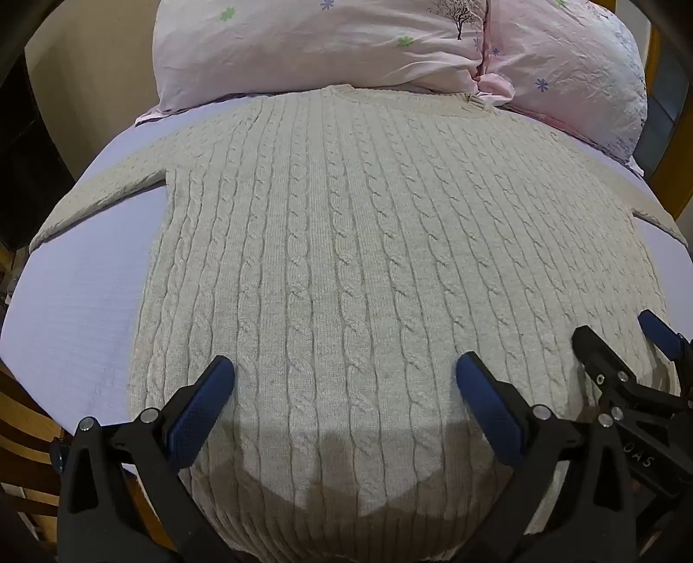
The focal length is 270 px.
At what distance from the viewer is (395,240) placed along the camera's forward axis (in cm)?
14.7

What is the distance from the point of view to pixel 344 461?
89 millimetres

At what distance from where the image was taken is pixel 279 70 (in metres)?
0.259

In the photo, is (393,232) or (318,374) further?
(393,232)

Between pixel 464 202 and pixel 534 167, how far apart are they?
0.430ft

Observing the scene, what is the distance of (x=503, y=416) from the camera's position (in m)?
0.067

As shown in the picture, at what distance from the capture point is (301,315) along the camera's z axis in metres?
0.123

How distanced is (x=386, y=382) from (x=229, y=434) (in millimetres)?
72

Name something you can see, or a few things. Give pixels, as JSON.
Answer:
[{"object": "cream cable-knit sweater", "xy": [346, 242]}, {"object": "lavender bed sheet", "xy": [73, 320]}]

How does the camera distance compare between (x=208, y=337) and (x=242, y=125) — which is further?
(x=242, y=125)

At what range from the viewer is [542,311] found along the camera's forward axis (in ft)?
0.401

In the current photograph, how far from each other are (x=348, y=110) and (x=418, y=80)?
5.24 inches

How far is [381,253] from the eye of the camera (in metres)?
0.142

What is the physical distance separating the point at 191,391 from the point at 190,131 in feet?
1.005

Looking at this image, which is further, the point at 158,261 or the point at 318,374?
the point at 158,261

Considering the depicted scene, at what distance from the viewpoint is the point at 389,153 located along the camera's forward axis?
0.640 ft

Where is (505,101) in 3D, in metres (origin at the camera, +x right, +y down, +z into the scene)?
(0.237, -0.268, 0.275)

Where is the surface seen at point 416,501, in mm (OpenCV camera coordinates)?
(29, 88, 78)
